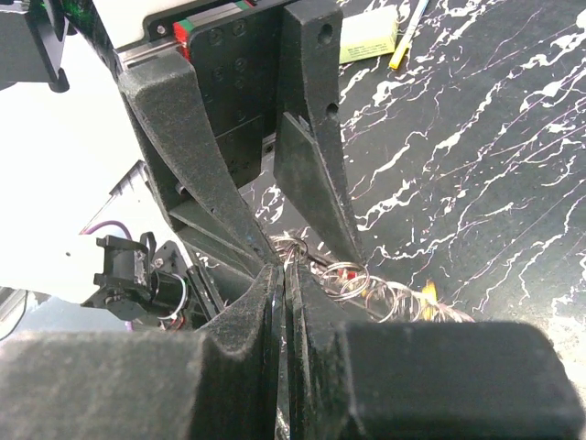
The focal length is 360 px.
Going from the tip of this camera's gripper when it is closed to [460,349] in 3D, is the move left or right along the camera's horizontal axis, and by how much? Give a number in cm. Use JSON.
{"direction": "right", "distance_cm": 2.3}

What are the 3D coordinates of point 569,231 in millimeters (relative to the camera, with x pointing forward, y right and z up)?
(322, 249, -7)

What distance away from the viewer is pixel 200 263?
53.5 centimetres

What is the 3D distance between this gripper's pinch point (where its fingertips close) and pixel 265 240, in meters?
0.011

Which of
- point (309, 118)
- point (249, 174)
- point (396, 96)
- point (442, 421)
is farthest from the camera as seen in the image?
point (396, 96)

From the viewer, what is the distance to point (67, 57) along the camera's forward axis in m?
0.533

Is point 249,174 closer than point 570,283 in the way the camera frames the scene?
Yes

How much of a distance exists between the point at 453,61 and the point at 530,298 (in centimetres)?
29.7

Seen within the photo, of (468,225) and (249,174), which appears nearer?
(249,174)

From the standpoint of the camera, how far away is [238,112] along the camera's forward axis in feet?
0.514

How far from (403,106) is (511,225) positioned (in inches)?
7.88

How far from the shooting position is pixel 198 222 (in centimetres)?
16.8

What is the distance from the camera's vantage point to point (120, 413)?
29 mm

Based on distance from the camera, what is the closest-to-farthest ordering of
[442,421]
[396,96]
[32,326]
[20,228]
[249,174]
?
[442,421] → [249,174] → [20,228] → [396,96] → [32,326]

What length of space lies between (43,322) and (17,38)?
2.308 ft

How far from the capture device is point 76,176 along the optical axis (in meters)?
0.665

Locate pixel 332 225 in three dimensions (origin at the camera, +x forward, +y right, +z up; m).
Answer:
(0.180, 0.020, -0.001)

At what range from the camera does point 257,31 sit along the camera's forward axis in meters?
0.132

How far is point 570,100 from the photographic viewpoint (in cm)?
36.1

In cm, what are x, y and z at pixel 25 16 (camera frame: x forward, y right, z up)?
(14.6, -11.0, 8.5)

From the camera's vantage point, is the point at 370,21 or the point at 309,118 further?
the point at 370,21

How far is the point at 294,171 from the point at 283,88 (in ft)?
0.139

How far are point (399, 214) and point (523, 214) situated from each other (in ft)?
0.392

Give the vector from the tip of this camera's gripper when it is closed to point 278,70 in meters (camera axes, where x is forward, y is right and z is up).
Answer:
(0.003, 0.002, 0.082)

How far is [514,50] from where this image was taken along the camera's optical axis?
1.347 ft

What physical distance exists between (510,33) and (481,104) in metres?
0.099

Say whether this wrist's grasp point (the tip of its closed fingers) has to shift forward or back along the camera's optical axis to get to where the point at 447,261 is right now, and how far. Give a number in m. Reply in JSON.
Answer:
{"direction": "forward", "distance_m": 0.214}
